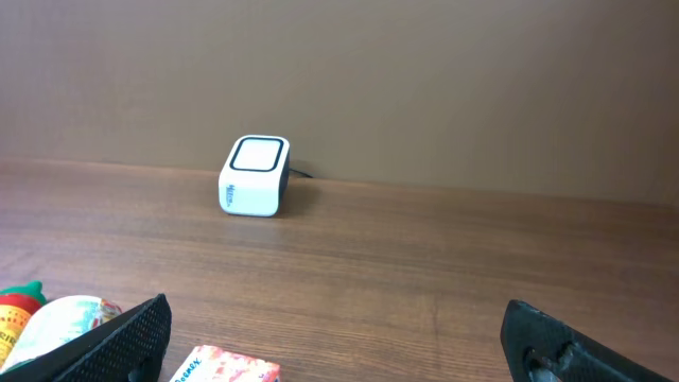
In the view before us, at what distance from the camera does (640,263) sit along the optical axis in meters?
0.44

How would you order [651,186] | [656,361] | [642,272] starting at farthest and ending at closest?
[651,186] → [642,272] → [656,361]

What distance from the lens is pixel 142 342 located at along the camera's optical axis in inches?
3.21

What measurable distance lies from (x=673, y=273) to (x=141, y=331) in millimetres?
581

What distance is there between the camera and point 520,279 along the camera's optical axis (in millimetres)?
402

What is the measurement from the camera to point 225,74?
1.891ft

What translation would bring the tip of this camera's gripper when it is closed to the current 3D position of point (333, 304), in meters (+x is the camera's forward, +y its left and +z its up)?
(0.262, 0.003, -0.084)

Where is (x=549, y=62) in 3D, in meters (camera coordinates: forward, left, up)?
(0.513, -0.320, 0.192)

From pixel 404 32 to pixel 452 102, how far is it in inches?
5.25

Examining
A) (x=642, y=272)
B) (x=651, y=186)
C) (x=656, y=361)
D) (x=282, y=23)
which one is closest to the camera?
(x=656, y=361)

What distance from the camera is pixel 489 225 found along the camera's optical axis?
0.51 meters

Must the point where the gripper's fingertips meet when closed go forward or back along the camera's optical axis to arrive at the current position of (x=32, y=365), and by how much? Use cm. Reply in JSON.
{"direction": "back", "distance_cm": 3.6}

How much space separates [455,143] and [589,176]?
0.24 m

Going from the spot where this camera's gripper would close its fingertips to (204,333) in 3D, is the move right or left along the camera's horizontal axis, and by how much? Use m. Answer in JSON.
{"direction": "left", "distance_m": 0.122}

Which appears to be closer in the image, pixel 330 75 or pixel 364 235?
pixel 364 235

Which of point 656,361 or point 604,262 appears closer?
point 656,361

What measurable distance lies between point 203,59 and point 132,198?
254 millimetres

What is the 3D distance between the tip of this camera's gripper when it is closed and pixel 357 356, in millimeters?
235

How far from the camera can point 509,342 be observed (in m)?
0.09

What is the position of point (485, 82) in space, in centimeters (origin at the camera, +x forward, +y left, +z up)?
(53.6, -23.3, 16.8)

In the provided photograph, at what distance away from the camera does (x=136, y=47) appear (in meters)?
0.57

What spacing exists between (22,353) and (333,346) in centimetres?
22.0

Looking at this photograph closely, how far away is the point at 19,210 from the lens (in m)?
0.50

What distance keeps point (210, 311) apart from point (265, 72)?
0.39 meters

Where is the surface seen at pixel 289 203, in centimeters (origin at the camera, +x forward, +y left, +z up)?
(55.4, 7.6, -2.2)

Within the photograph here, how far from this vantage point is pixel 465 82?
0.54m

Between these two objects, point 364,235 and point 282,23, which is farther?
point 282,23
